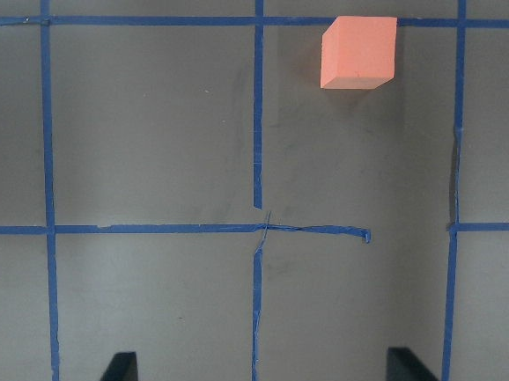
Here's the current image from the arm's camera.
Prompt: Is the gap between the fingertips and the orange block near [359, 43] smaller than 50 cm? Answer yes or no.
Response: Yes.

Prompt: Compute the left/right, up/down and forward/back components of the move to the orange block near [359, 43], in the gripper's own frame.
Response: Right 11.8 cm; up 20.2 cm; forward 27.8 cm.

